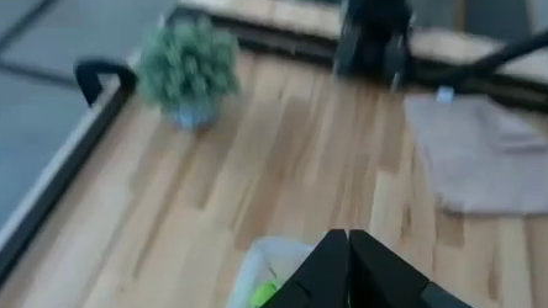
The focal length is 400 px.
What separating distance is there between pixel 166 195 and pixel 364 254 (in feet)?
1.651

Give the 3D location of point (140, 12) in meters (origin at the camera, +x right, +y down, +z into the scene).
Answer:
(-0.707, -0.751, 2.277)

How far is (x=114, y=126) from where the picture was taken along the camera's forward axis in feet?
2.082

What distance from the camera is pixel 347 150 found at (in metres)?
0.613

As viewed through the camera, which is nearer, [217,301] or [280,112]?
[217,301]

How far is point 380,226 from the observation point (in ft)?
1.742

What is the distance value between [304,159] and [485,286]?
304 millimetres

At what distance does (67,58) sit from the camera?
6.689ft

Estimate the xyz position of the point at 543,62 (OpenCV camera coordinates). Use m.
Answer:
(0.526, -0.181, 0.737)

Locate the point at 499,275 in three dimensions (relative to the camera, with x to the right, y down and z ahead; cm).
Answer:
(29.5, 15.9, 48.4)

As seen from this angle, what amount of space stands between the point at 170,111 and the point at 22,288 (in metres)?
0.279

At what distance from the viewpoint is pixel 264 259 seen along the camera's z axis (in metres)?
0.501

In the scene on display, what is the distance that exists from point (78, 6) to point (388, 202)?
7.475 feet

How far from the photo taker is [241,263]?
19.64 inches

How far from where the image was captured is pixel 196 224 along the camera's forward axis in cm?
53.1

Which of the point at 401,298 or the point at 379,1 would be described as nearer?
the point at 401,298

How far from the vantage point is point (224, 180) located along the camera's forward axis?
57.5 centimetres

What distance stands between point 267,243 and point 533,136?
0.475 m

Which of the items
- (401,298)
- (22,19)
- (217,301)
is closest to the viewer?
(401,298)

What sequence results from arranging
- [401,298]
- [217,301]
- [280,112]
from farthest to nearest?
[280,112]
[217,301]
[401,298]

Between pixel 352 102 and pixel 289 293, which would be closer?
pixel 289 293

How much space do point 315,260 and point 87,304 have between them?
469mm

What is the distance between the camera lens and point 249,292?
0.475 metres
